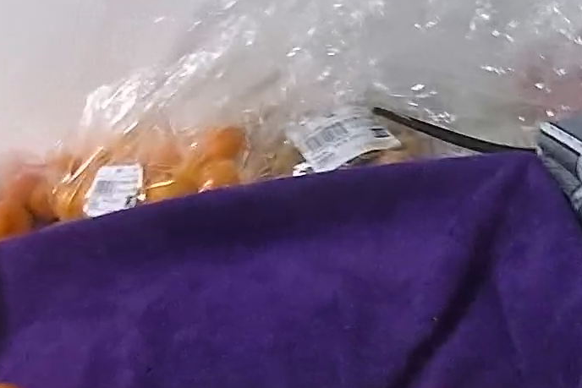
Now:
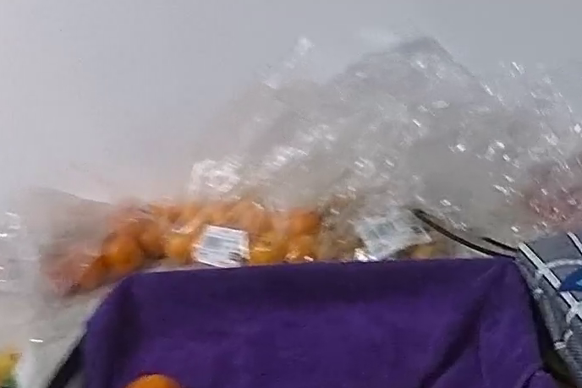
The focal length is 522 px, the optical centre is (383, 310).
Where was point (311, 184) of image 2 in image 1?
[229, 91]
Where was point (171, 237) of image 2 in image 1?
[60, 190]
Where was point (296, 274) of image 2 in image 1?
[203, 206]
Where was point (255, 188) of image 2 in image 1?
[158, 109]
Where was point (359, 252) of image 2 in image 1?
[297, 169]
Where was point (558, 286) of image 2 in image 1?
out of view
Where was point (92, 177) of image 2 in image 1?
out of view
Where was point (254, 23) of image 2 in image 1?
out of view
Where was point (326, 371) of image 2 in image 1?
[248, 353]
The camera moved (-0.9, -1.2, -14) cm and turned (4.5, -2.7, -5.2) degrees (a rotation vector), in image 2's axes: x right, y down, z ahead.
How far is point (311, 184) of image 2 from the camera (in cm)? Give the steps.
Same point in image 1: (229, 91)
Lens distortion: too large to triangulate
Estimated depth ≈ 47.5 cm
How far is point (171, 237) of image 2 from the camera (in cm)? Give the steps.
Same point in image 1: (60, 190)
Lens distortion: too large to triangulate
Estimated depth ≈ 49.5 cm
